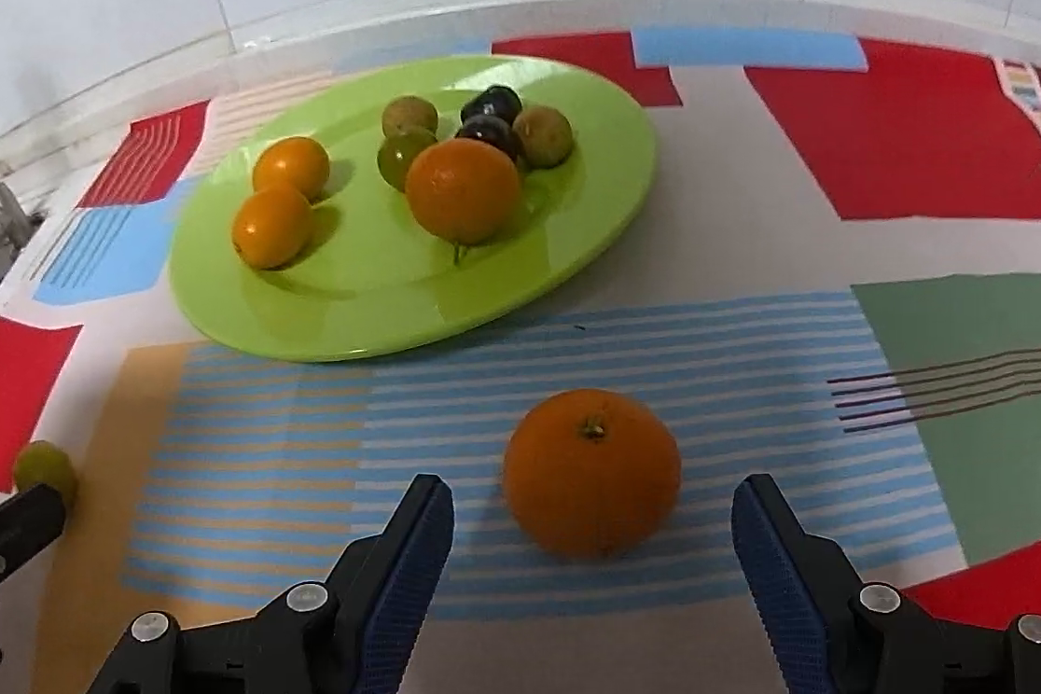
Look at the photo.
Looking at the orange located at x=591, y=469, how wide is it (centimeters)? Around 4.0cm across.
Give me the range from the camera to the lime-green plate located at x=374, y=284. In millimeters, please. About 200mm from the camera.
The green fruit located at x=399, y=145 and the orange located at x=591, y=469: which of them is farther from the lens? I'd go with the green fruit.
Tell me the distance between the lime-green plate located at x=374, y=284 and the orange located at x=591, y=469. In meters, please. Close to 0.122m.
